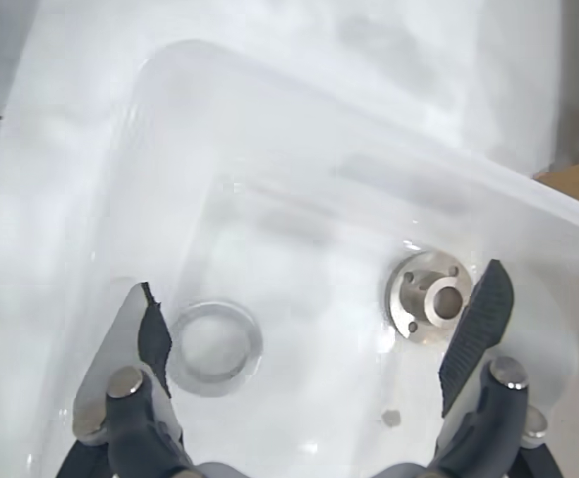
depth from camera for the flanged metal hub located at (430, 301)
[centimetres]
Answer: 18.3 centimetres
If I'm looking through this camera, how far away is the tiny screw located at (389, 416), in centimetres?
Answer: 20.6 centimetres
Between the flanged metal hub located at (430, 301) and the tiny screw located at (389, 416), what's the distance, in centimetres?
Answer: 8.3 centimetres
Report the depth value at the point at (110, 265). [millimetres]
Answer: 186 millimetres
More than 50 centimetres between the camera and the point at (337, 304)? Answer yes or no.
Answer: No
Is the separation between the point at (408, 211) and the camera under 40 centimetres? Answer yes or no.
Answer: Yes
